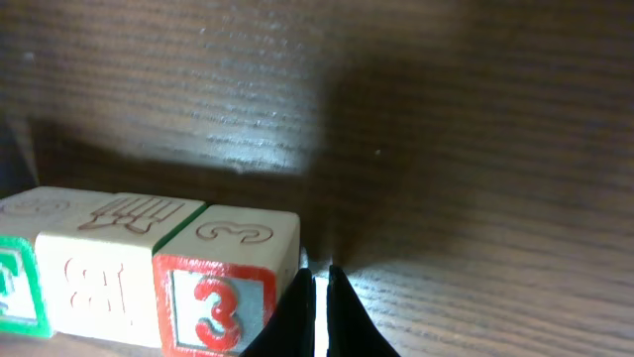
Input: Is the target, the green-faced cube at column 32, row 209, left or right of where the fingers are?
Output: Pretty sure it's left.
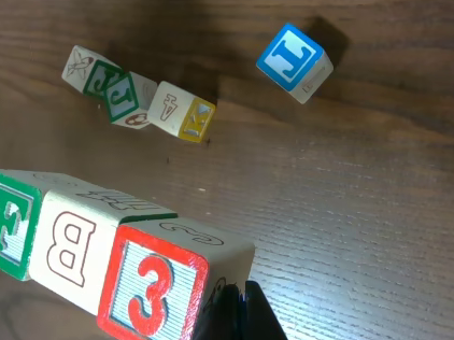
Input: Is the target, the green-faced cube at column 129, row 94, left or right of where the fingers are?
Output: Pretty sure it's left.
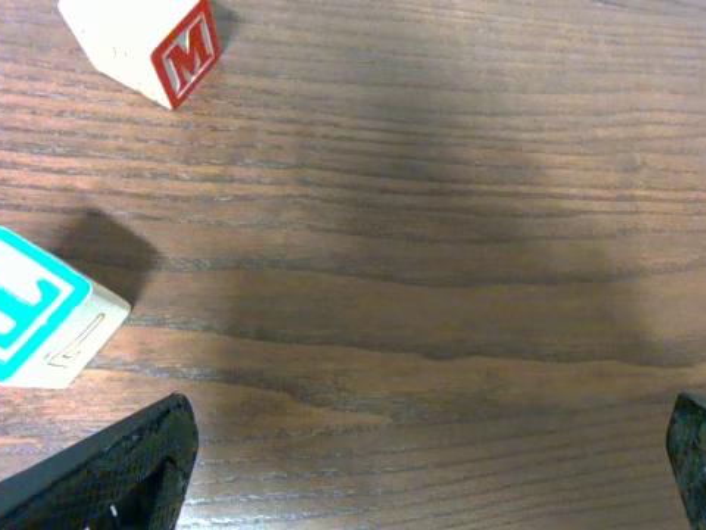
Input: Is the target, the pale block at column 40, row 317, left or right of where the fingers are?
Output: Pretty sure it's left.
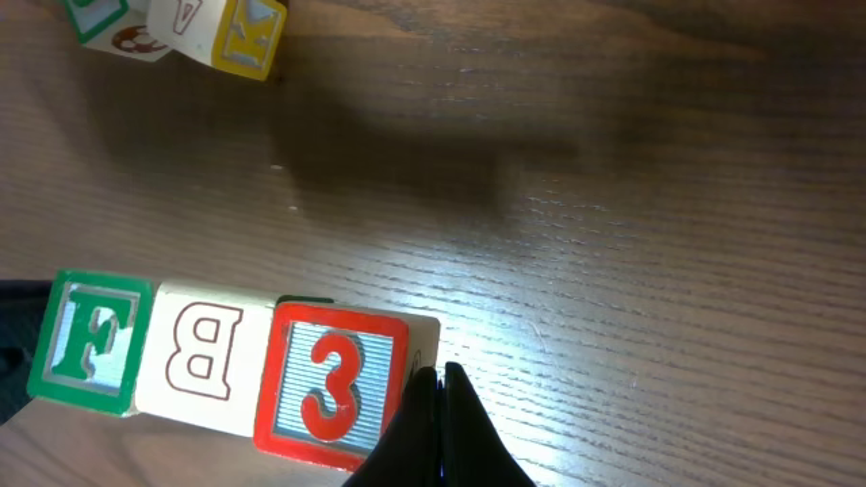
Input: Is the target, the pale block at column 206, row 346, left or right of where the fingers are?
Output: Pretty sure it's left.
